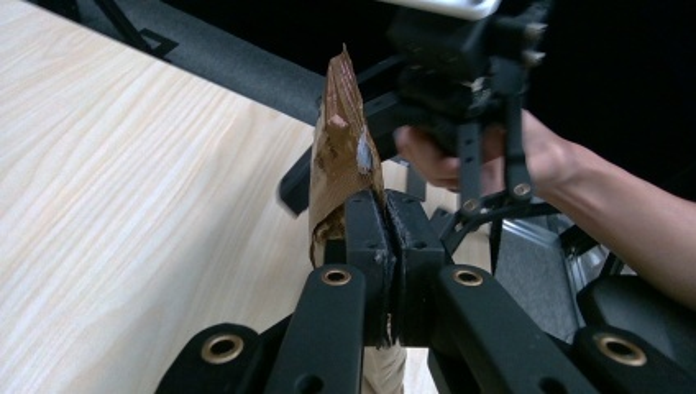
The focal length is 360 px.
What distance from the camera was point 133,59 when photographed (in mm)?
329

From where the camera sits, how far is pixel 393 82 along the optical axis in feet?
0.69

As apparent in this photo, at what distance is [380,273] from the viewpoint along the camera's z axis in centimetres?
7.9

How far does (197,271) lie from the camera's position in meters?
0.23

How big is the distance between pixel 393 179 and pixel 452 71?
18.0 centimetres

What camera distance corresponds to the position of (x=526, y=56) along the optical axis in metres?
0.17

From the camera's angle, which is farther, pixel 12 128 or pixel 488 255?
pixel 488 255

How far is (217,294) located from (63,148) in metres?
0.16

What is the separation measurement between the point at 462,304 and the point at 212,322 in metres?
0.20

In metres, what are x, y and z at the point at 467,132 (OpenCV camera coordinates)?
(0.060, -0.033, 0.179)

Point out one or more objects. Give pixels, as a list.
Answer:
- brown pouch [342,155]

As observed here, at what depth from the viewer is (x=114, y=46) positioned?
1.082 feet

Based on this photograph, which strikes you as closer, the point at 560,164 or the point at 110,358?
the point at 110,358

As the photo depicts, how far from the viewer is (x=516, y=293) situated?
1181 mm

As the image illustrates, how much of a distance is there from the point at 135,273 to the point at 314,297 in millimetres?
203

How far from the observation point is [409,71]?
0.20 m

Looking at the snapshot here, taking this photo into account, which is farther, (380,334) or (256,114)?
(256,114)

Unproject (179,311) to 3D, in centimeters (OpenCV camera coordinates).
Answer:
(-10.3, 7.0, 21.7)
